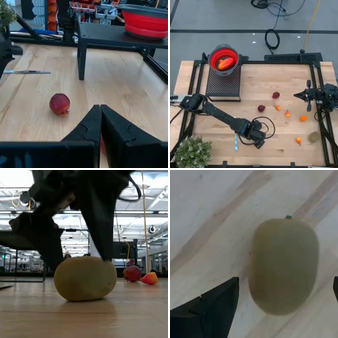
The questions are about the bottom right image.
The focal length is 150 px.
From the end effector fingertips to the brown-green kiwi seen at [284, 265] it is 2.4 cm.
